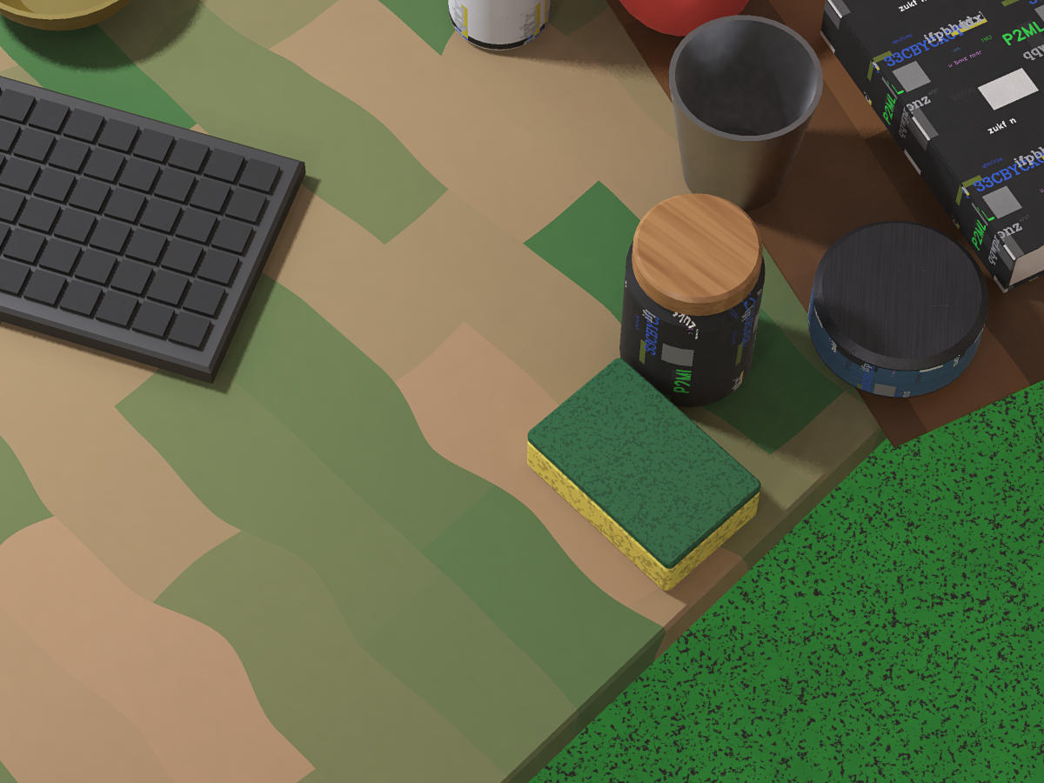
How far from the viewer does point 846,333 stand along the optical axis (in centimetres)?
138.4

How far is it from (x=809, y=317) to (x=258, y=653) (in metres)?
0.316

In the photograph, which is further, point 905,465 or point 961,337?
point 905,465

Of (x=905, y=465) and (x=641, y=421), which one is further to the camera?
(x=905, y=465)

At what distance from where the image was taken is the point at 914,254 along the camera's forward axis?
1406mm

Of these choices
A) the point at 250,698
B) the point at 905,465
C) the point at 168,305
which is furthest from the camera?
the point at 905,465

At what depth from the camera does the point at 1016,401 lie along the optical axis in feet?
7.921

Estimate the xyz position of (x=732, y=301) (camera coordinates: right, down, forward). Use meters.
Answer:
(0.096, -0.041, 1.326)

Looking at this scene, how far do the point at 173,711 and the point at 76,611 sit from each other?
69 mm

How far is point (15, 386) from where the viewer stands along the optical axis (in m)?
1.408

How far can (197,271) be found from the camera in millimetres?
1425

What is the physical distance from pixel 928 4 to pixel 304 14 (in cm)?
32.5

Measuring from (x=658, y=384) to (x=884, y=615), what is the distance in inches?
38.32

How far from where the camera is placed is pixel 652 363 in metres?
1.373

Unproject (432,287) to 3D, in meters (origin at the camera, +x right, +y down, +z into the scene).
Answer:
(-0.044, -0.052, 1.438)

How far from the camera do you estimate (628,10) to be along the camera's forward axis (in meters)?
1.489

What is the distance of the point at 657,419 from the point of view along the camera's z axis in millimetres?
1367

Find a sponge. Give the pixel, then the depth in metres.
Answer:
(643, 473), 1.353 metres

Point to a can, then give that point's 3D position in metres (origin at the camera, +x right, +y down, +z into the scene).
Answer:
(897, 309), at (0.180, -0.040, 1.391)
